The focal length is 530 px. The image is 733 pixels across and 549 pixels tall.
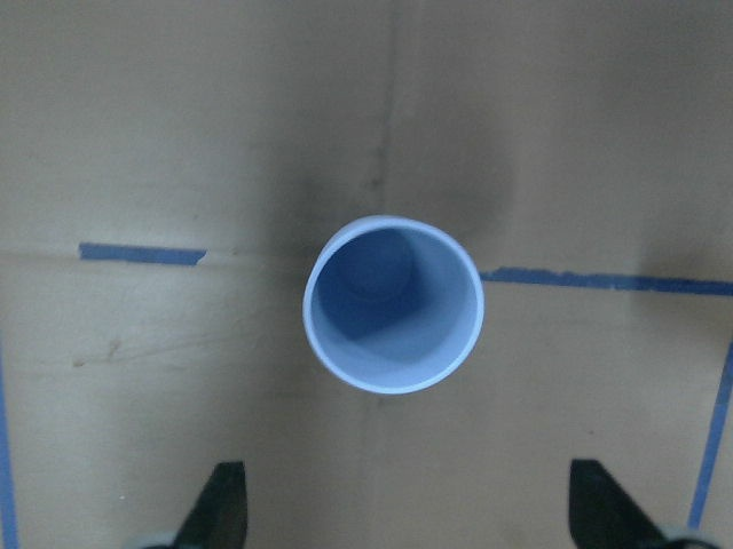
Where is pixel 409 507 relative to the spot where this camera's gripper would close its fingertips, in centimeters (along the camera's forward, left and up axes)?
(21.2, -1.5, -10.6)

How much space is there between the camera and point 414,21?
30.3 cm

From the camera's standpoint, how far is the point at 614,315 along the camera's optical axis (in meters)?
0.351

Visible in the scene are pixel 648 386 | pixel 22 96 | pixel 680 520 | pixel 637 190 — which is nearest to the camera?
pixel 22 96

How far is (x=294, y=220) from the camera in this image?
1.061ft

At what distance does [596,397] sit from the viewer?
363 millimetres

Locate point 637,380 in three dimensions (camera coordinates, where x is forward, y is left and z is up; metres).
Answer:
(0.362, -0.182, -0.073)

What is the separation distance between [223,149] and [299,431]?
0.188m

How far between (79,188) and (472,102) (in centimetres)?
23.7

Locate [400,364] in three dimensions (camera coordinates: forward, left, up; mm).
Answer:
(261, -14, -45)

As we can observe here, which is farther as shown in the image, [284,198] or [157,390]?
[157,390]

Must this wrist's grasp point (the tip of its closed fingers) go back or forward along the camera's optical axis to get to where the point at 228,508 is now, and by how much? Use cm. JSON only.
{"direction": "back", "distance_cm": 3.3}

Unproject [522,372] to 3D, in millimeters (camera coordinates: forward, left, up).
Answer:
(355, -102, -66)

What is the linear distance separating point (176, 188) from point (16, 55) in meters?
0.111

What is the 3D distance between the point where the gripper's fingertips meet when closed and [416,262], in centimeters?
17.7

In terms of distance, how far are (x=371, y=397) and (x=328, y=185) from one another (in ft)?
0.466

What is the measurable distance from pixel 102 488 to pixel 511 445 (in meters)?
0.278

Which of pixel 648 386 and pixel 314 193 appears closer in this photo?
pixel 314 193

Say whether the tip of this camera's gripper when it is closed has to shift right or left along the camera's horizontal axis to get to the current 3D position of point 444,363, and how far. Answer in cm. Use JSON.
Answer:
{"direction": "right", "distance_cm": 2.2}

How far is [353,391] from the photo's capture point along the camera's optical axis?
35.1cm

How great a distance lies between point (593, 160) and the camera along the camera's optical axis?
0.327 meters

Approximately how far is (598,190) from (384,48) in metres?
0.158

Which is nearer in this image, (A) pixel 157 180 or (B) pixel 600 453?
(A) pixel 157 180

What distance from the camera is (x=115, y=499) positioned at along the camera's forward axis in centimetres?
35.6

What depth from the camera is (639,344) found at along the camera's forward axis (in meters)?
0.356

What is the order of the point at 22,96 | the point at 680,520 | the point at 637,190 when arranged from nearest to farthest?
the point at 22,96
the point at 637,190
the point at 680,520

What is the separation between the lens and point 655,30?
31.3 cm
